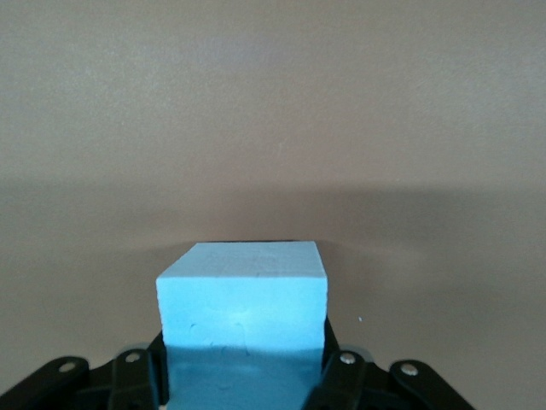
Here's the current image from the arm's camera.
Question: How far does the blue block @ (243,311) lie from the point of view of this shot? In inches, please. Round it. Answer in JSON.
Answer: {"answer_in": 5}

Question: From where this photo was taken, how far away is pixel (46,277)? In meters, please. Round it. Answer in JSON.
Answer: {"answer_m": 0.18}

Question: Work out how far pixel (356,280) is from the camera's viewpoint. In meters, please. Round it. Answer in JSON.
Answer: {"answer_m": 0.18}

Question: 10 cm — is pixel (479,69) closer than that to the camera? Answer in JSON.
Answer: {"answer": false}

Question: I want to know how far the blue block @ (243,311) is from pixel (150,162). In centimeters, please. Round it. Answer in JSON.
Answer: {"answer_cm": 9}

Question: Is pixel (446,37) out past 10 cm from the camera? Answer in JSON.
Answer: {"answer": true}

